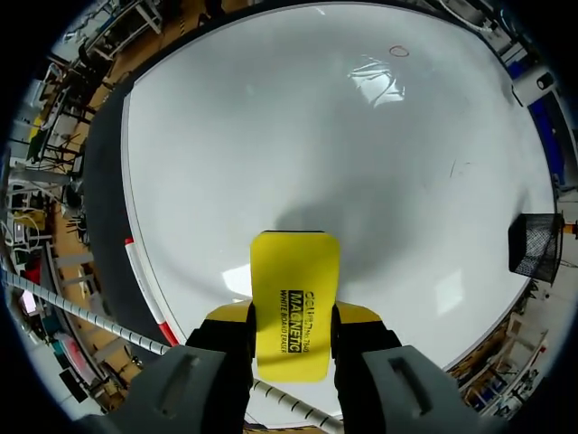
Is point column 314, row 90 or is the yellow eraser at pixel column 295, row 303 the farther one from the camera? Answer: Ranking point column 314, row 90 and the yellow eraser at pixel column 295, row 303 by depth, the farther comes out as point column 314, row 90.
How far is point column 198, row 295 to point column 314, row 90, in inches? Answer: The distance from point column 198, row 295 to point column 314, row 90 is 8.7 in.
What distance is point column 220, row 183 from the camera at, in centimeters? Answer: Along the camera's viewing axis, point column 220, row 183 is 15.3 cm out.
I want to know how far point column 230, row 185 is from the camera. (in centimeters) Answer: Relative to the camera, point column 230, row 185 sits at a depth of 15.2 cm.
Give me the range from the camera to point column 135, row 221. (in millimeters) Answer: In this image, the depth of point column 135, row 221 is roughly 159 mm.
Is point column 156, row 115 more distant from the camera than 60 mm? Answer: Yes
